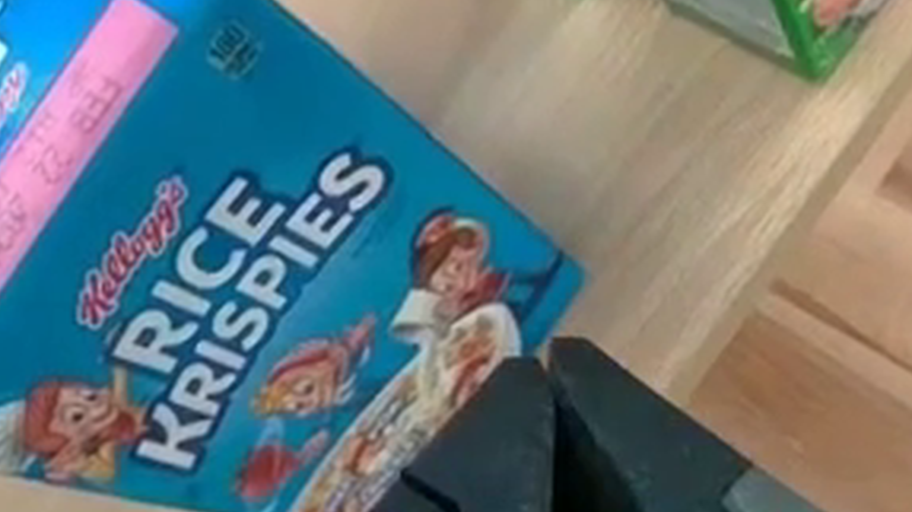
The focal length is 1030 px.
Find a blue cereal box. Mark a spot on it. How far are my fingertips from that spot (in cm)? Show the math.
Where the fingertips would meet: pixel (540, 381), depth ≈ 10.9 cm
Blue cereal box: pixel (176, 284), depth ≈ 14.3 cm
Ahead = object depth − fingertip depth = 14.3 − 10.9 = 3.4 cm
Right of the fingertips ≈ -4.7 cm
Down from the fingertips ≈ -0.8 cm
Total distance = √(ahead² + right² + down²) = √(3.4² + (-4.7)² + (-0.8)²) = 5.9 cm
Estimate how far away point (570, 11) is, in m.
0.252
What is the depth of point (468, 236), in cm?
18.4
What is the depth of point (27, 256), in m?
0.125
